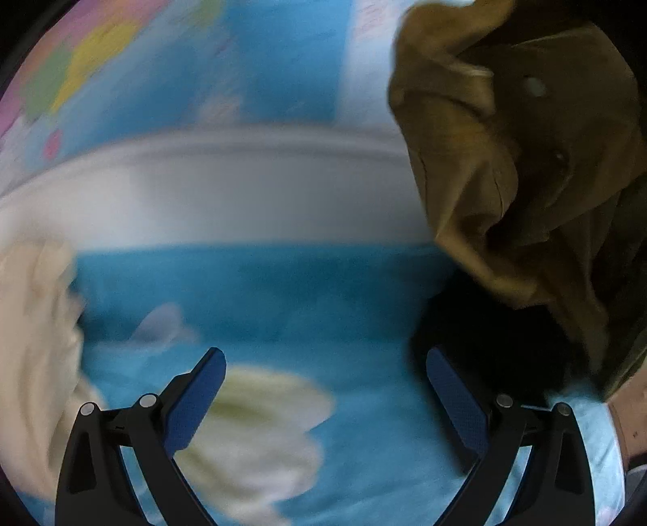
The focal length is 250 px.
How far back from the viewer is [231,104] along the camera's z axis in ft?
0.62

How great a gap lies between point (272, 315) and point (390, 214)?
7.81 inches

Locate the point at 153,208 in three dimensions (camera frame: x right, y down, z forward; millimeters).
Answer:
(-203, -81, 241)

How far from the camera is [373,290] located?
260 mm

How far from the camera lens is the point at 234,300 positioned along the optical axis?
0.23m

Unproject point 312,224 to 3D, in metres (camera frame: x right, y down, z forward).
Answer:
(-0.012, -0.063, 0.302)

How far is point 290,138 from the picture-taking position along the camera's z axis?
227 millimetres

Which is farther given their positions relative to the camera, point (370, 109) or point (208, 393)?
point (370, 109)

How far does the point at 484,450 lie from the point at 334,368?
151 mm

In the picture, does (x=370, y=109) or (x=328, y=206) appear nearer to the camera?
(x=370, y=109)

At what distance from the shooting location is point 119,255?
0.23 metres

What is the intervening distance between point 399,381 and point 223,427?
0.474 ft

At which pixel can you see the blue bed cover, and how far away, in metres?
(324, 291), 0.254 metres

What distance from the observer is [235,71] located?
16.5cm

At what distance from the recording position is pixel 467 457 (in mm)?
136

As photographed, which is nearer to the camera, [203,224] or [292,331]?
[292,331]

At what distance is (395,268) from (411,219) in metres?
0.09

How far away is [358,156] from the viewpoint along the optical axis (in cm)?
25.3
